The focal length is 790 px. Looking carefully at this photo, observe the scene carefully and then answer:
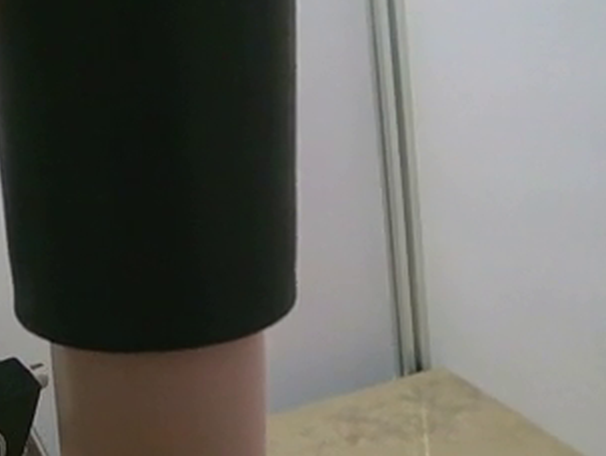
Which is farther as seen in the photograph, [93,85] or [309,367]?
[309,367]

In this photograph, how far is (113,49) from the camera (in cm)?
6.1

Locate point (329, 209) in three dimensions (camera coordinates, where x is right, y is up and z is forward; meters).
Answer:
(0.026, 0.021, 0.882)

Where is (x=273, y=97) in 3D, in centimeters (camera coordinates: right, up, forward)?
(-0.3, 1.1, 6.9)

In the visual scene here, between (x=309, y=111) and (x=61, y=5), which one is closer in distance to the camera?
(x=61, y=5)

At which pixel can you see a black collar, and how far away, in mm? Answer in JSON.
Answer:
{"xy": [139, 71], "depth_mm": 62}

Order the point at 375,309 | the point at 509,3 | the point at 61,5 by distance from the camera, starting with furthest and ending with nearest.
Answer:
the point at 375,309 → the point at 509,3 → the point at 61,5

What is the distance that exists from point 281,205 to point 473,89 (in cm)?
72.0

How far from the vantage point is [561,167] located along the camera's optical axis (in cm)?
68.0

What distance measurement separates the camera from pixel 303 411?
0.853 m

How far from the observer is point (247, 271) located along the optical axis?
7.0 cm

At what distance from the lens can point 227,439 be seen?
0.073 metres

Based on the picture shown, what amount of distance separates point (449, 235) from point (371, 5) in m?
0.254

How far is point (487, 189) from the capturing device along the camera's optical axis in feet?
2.552

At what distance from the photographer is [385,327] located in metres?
0.941

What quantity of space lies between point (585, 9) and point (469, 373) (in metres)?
0.412

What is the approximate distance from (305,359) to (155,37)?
0.862 meters

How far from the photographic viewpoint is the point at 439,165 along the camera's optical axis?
0.843 metres
